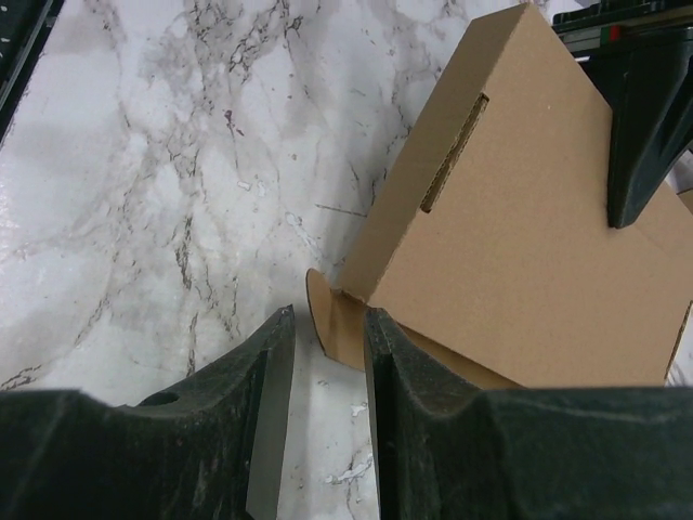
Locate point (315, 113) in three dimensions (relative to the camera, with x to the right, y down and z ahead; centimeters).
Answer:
(-1.8, -8.0, 22.9)

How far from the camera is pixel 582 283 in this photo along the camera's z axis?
7.98 inches

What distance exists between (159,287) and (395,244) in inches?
3.52

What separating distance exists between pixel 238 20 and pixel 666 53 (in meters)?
0.197

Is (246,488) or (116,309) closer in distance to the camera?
(246,488)

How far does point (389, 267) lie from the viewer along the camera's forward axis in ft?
0.503

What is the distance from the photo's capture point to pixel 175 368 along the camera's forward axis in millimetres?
152

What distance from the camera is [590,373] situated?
21.7 centimetres

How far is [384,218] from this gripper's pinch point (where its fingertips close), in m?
0.046

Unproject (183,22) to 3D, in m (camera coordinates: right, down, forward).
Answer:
(-0.080, -0.116, 0.204)

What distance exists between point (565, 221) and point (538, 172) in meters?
0.029

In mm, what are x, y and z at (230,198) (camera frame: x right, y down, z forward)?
(-52, -28, 186)

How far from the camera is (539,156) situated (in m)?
0.176

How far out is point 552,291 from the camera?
0.194m

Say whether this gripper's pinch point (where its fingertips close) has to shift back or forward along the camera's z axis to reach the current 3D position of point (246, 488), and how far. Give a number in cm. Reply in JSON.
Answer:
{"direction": "back", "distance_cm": 7.5}

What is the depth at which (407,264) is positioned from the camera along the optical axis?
15.7 centimetres

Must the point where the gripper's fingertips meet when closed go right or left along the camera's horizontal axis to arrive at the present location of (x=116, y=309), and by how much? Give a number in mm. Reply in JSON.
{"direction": "left", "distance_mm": 75}

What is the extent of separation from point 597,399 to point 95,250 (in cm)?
16.2

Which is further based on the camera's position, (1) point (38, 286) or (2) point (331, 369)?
(2) point (331, 369)

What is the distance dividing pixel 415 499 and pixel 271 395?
0.043 meters

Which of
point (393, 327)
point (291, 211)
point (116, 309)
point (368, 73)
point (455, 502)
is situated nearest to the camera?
point (455, 502)

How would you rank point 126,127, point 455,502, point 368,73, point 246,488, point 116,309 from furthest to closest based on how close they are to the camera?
point 368,73
point 126,127
point 116,309
point 246,488
point 455,502

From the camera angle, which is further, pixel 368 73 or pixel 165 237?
pixel 368 73

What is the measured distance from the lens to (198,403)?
2.73 inches

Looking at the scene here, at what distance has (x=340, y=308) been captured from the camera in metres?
0.169

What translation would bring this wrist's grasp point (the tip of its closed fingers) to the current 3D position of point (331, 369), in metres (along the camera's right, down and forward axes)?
(0.000, 0.028, 0.035)

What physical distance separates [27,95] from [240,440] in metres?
0.161
